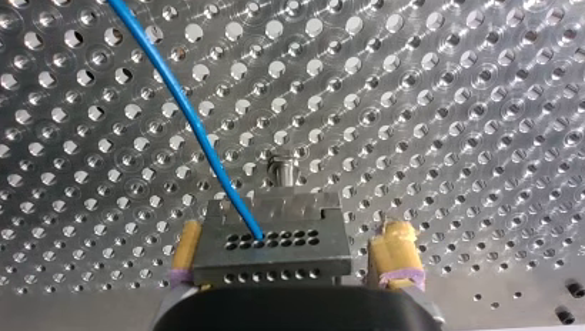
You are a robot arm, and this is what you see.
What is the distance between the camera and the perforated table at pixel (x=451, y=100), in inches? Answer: About 9.3 inches
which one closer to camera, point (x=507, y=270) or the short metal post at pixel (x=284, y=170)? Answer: The short metal post at pixel (x=284, y=170)
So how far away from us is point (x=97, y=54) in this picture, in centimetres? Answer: About 22.1 centimetres
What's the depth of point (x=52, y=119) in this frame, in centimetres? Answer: About 23.6 centimetres
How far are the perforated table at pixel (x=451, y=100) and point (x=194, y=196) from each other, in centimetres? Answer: About 15.9 centimetres
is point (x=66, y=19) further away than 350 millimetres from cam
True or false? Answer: False
